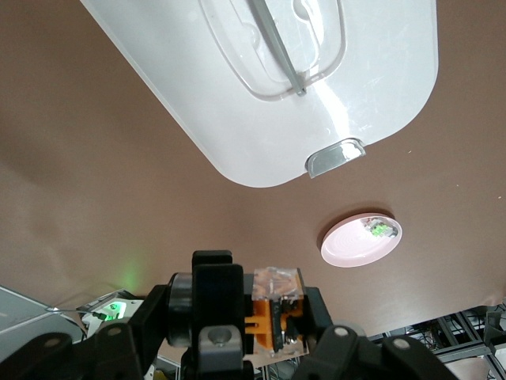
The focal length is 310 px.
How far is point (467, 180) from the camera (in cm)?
60.8
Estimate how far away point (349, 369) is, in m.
0.095
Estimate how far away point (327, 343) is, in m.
0.106
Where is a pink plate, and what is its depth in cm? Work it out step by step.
Position in the image: (353, 243)
Endpoints: (321, 251), (401, 228)
Apparent size = √((401 − 321)² + (251 − 228)²) = 83 px
True size ≈ 18.1 cm
Distance = focal length × true size / apparent size = 310 × 18.1 / 83 = 67.6 cm
